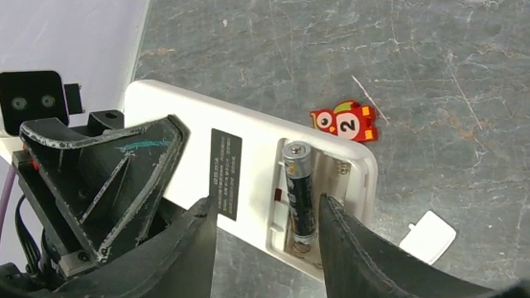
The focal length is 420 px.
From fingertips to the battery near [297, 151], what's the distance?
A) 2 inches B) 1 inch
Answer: B
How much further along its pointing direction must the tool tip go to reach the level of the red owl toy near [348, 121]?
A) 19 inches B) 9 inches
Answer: B
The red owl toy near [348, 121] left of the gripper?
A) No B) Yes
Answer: A
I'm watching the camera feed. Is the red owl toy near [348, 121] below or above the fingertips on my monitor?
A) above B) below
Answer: A
